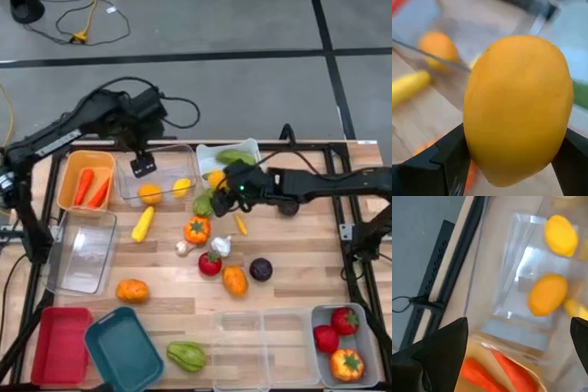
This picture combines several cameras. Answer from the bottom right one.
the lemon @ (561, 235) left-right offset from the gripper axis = right: 8.1cm
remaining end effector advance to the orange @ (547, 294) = 17.2cm
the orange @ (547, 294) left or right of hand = right
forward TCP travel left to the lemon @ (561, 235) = 19.7cm
